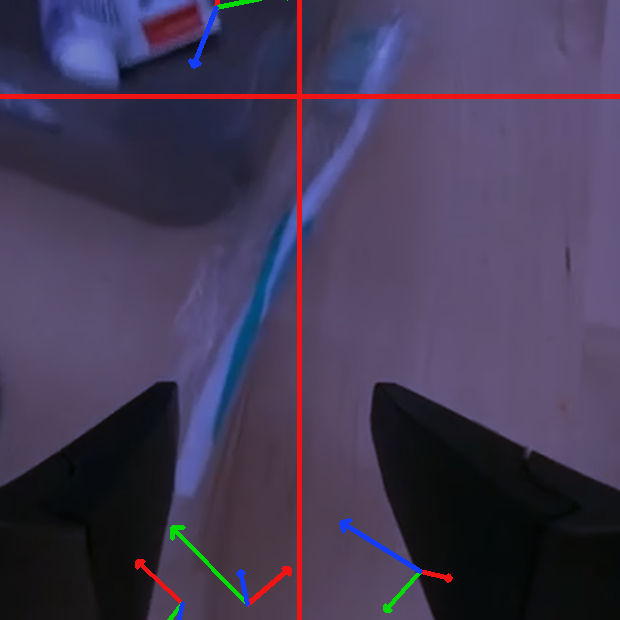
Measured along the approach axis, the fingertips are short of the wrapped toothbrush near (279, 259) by 7 centimeters.
